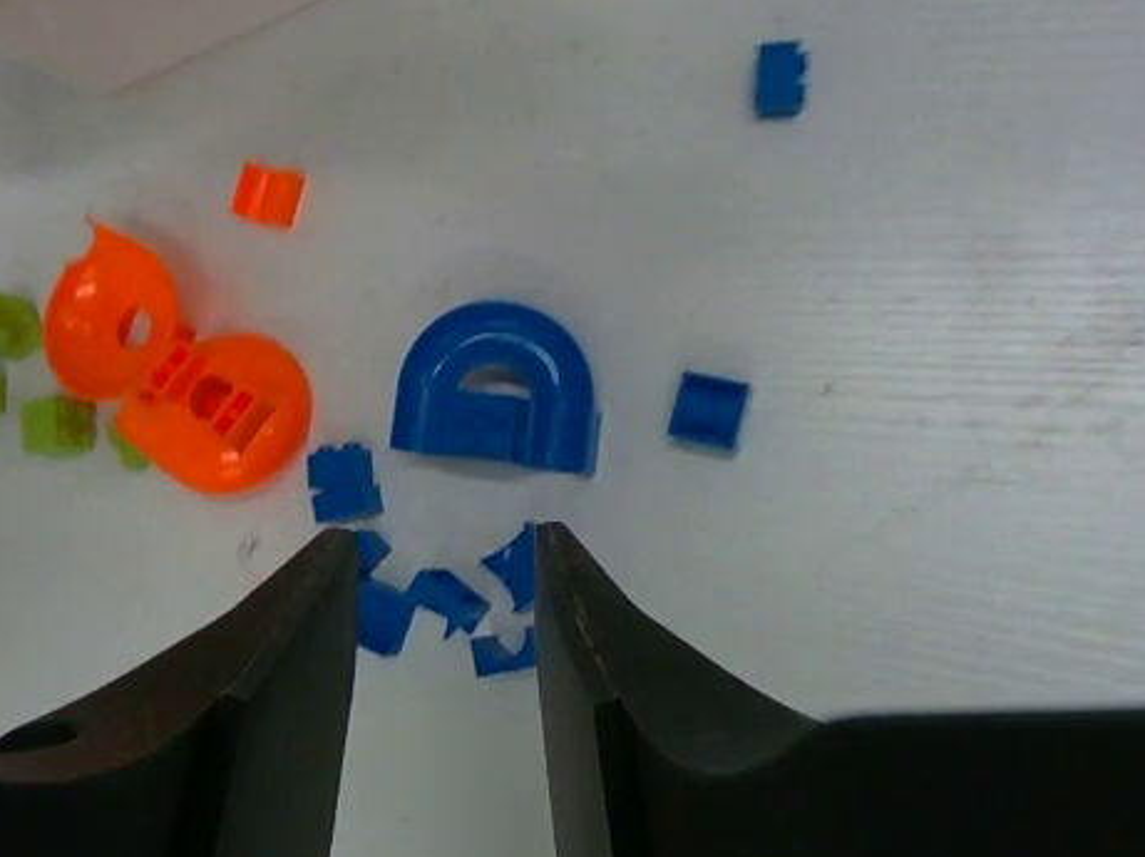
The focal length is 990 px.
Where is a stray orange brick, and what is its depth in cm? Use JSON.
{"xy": [267, 194], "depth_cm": 28.0}
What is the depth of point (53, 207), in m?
0.318
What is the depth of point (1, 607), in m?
0.303
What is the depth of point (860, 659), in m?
0.213
